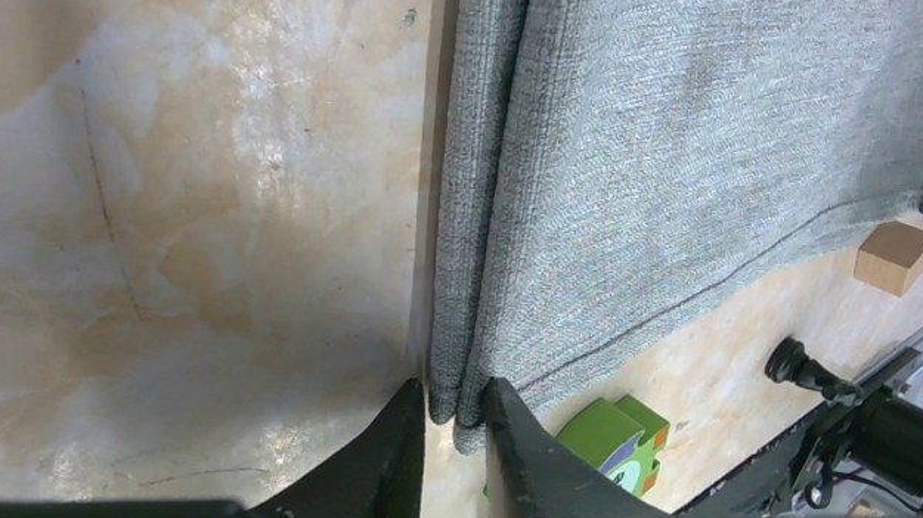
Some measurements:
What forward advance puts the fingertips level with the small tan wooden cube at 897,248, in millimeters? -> approx. 148 mm
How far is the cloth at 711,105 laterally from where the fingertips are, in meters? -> 0.067 m to the right
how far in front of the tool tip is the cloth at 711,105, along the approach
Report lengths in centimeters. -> approx. 6.6 cm
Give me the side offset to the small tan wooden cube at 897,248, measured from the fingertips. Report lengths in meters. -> 0.223 m to the right
